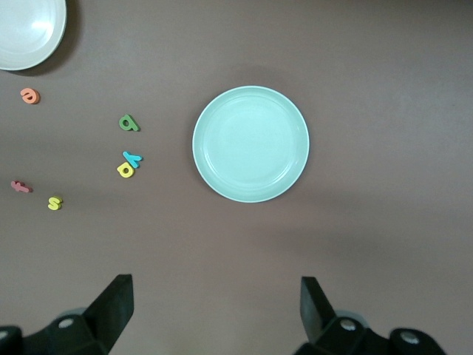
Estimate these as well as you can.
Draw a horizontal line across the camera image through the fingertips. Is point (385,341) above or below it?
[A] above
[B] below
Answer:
B
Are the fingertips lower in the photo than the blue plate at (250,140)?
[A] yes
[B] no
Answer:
A
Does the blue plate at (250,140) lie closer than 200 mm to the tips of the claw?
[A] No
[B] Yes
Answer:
A
